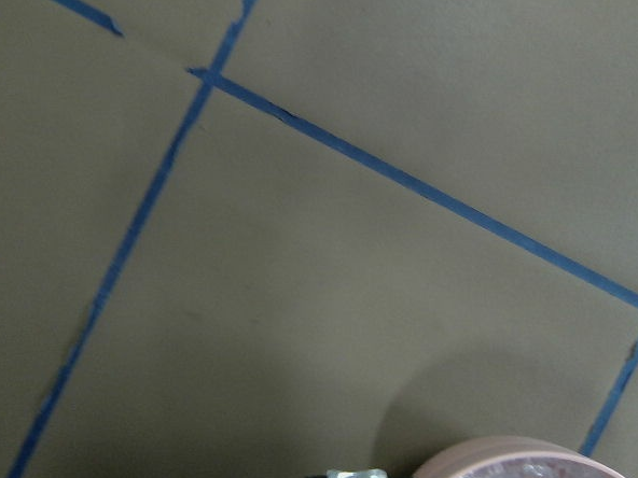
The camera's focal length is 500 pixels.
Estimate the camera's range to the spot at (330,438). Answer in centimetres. It's about 40.6 cm away.
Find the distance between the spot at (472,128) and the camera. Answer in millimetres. The spot at (472,128) sits about 398 mm away.
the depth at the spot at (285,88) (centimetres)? 39.2 cm from the camera.
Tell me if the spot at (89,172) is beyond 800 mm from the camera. No.
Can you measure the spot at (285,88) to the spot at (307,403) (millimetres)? About 252 mm apart.
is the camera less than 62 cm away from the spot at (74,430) Yes.
